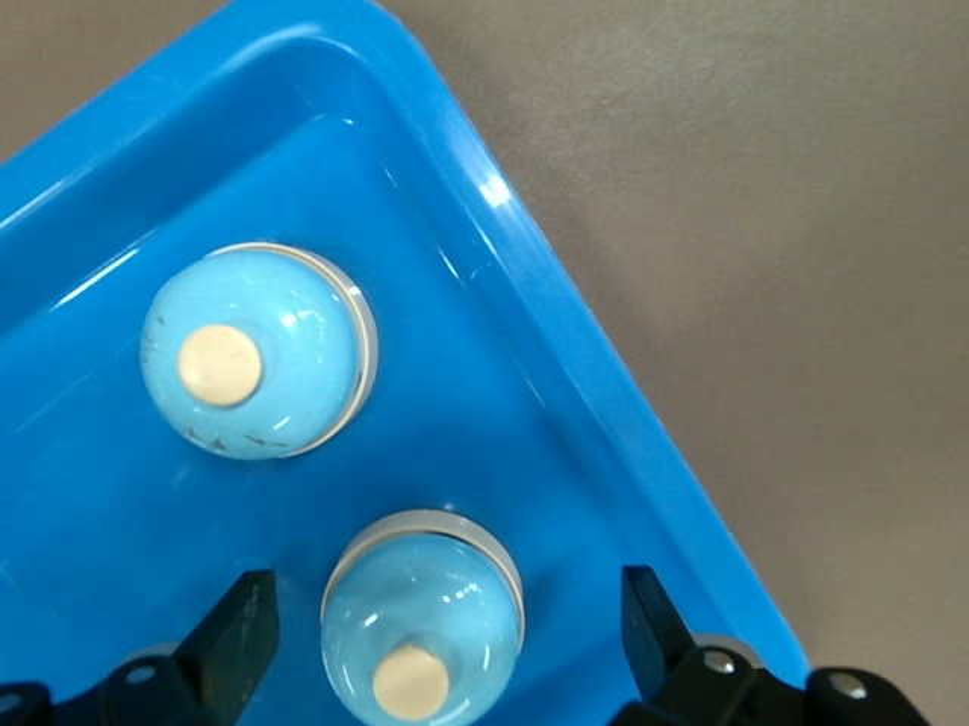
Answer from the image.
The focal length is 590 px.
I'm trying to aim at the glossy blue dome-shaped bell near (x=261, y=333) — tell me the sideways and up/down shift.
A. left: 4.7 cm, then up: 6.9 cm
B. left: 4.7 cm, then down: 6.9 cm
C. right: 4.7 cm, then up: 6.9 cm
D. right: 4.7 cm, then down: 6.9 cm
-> A
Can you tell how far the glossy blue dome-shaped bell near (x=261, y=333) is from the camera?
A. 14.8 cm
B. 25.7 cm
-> A
